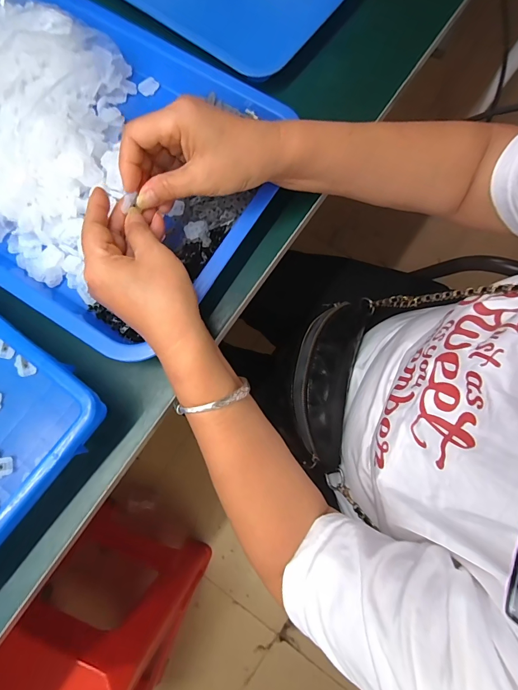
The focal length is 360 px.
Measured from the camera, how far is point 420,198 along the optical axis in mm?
351

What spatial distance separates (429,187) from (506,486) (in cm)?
26.6

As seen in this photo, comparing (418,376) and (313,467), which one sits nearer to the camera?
(418,376)

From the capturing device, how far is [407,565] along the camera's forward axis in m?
0.24

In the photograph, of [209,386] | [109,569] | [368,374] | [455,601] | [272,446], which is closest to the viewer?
[455,601]

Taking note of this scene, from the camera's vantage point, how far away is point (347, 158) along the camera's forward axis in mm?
308

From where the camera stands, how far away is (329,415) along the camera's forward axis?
449mm

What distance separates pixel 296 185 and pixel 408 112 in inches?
58.99

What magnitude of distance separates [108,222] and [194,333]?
0.12 metres

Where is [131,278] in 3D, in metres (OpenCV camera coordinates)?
(-0.092, -0.048, 0.259)

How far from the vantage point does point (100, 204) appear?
28.7cm

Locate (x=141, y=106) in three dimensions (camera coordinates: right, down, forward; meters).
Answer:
(-0.133, -0.269, 0.405)

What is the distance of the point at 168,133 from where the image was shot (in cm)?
26.7

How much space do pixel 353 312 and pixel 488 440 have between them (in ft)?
1.00

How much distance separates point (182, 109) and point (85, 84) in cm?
19.8

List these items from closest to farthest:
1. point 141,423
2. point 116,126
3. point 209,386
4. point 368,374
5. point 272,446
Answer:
point 209,386 < point 272,446 < point 141,423 < point 116,126 < point 368,374

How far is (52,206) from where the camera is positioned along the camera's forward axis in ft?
1.12

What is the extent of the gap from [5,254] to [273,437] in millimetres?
328

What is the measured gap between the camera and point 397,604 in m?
0.22

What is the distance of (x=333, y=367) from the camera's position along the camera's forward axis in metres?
0.46

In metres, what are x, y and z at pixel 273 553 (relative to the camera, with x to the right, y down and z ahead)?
(0.012, 0.166, 0.287)

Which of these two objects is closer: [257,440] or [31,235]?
[257,440]
